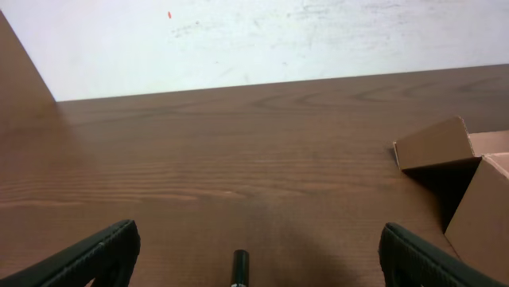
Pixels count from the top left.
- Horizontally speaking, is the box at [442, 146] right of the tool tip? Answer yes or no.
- Yes
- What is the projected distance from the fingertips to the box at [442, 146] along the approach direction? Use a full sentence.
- The along-axis distance from the fingertips to the box at [442, 146] works out to 14.6 cm.
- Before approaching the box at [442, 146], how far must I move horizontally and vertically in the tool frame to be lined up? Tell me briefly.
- The gripper should go 17.6 cm right and 3.6 cm down.
